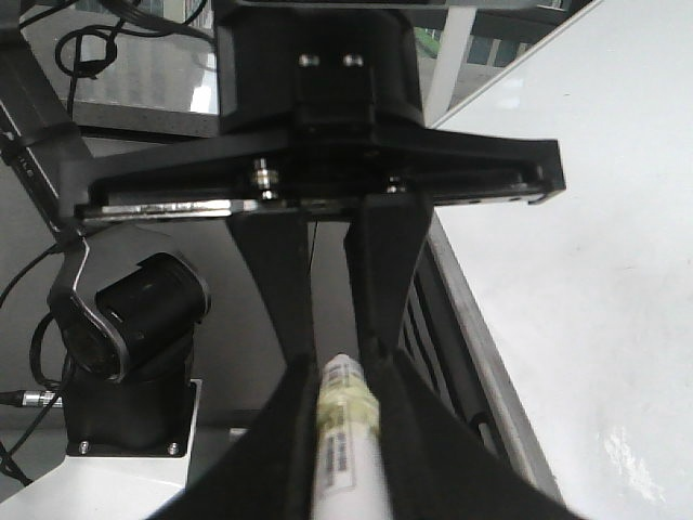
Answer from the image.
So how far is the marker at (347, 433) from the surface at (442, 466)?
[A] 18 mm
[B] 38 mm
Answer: [A]
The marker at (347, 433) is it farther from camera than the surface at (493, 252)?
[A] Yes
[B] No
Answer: [B]
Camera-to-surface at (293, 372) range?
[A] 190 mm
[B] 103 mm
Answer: [B]
